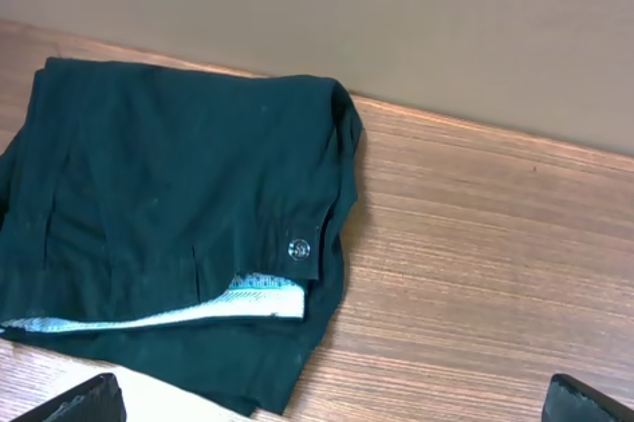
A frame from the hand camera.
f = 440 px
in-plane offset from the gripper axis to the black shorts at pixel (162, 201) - 13.2 cm left; 4.5 cm down
